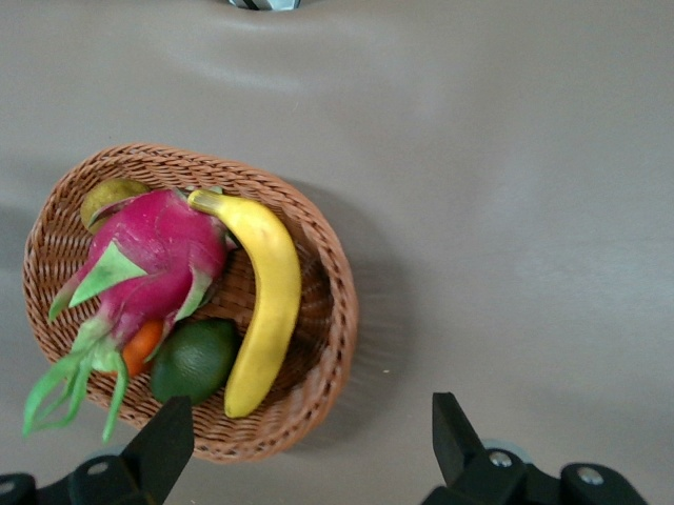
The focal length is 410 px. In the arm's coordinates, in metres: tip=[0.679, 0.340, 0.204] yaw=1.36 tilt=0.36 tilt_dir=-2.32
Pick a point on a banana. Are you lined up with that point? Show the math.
Banana: at (260, 231)
Going straight down, the gripper lands at: (397, 336)
Offset right in the image ≈ -0.092 m
Offset up in the image ≈ 0.088 m
Image right, in the arm's axes = (cos(yaw), sin(yaw)) = (cos(1.36), sin(1.36)) = (0.209, 0.978)
Image up, in the arm's axes = (-sin(yaw), cos(yaw)) = (-0.978, 0.209)
Move = offset right × image right + offset up × image up = -0.092 × (0.209, 0.978) + 0.088 × (-0.978, 0.209) = (-0.105, -0.072) m
Target = tip + move = (0.679, 0.340) + (-0.105, -0.072) = (0.574, 0.268) m
Length of the move = √((-0.105)² + (-0.072)²) = 0.127 m
Lined up (within 0.02 m)? 0.127 ≥ 0.02, so no
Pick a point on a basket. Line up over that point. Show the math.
Basket: at (141, 163)
Going straight down, the gripper lands at: (397, 336)
Offset right in the image ≈ -0.221 m
Offset up in the image ≈ 0.158 m
Image right, in the arm's axes = (cos(yaw), sin(yaw)) = (cos(1.36), sin(1.36)) = (0.209, 0.978)
Image up, in the arm's axes = (-sin(yaw), cos(yaw)) = (-0.978, 0.209)
Move = offset right × image right + offset up × image up = -0.221 × (0.209, 0.978) + 0.158 × (-0.978, 0.209) = (-0.201, -0.183) m
Target = tip + move = (0.679, 0.340) + (-0.201, -0.183) = (0.478, 0.157) m
Length of the move = √((-0.201)² + (-0.183)²) = 0.272 m
Already lined up (within 0.02 m)? 0.272 ≥ 0.02, so no
